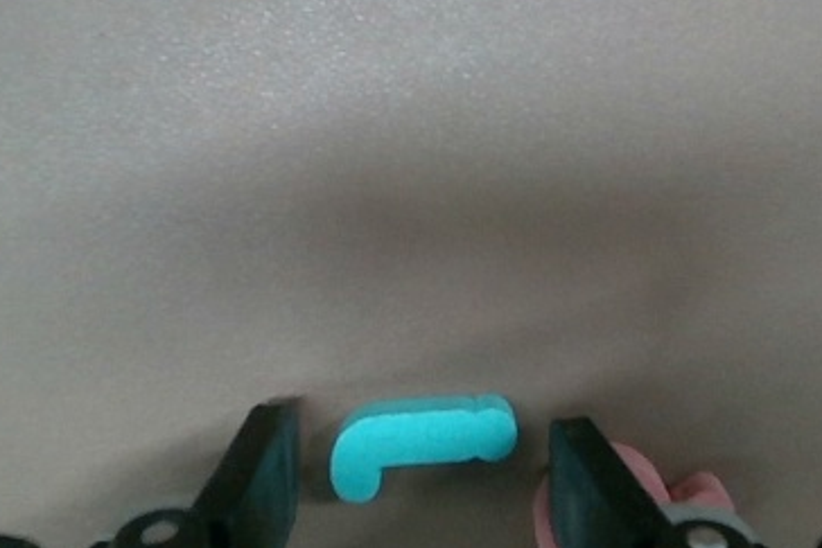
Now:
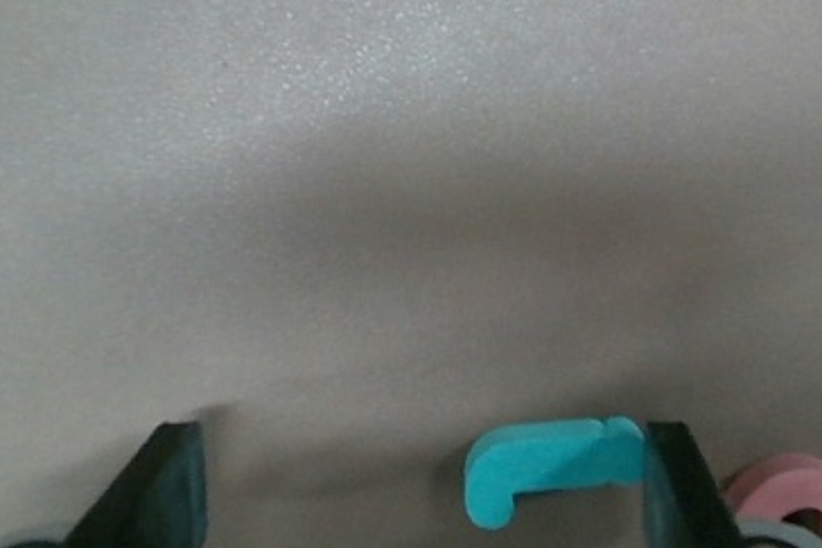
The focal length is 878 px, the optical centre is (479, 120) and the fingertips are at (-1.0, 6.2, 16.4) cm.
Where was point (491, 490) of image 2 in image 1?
[358, 464]
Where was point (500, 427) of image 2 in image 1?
[372, 402]
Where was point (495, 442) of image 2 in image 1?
[364, 417]
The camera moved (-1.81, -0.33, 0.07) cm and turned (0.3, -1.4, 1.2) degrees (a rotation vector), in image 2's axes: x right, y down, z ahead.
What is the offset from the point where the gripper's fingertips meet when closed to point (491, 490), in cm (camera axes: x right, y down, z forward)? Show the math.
Same point in image 1: (358, 464)
Lens distortion: small
Corrected for the turn = (358, 464) rotated by (-0.3, 1.4, -1.2) degrees = (387, 471)
Parallax in x = 387 - 491 = -104 px
Pixels from centre = 387 - 479 = -92 px
Depth = (focal length * move right - pixels from centre * move ahead) / parallax = (878 * (-1.81) - (-92) * 0.07) / (-104) = (-1589.18 - (-6.44)) / (-104) = -1582.74 / (-104) = 15.2 cm
Right of the camera = (x - centre x) * depth / focal length = (491 - 479) * 15.2 / 878 = 0.2 cm
Down from the camera = (y - centre y) * depth / focal length = (490 - 120) * 15.2 / 878 = 6.4 cm
Offset = (right, down, depth) - fingertips = (0.2, 6.4, 15.2) - (-1.0, 6.2, 16.4) = (1.2, 0.2, -1.2) cm
Would closing now pinch that exact spot? yes
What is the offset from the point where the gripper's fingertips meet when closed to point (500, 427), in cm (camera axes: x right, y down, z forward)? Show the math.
Same point in image 1: (372, 402)
Lens distortion: small
Corrected for the turn = (372, 402) rotated by (-0.3, 1.4, -1.2) degrees = (400, 408)
Parallax in x = 400 - 500 = -100 px
Pixels from centre = 400 - 479 = -79 px
Depth = (focal length * move right - pixels from centre * move ahead) / parallax = (878 * (-1.81) - (-79) * 0.07) / (-100) = (-1589.18 - (-5.53)) / (-100) = -1583.65 / (-100) = 15.8 cm
Right of the camera = (x - centre x) * depth / focal length = (500 - 479) * 15.8 / 878 = 0.4 cm
Down from the camera = (y - centre y) * depth / focal length = (427 - 120) * 15.8 / 878 = 5.5 cm
Offset = (right, down, depth) - fingertips = (0.4, 5.5, 15.8) - (-1.0, 6.2, 16.4) = (1.4, -0.7, -0.6) cm
Would closing now pinch that exact spot? yes
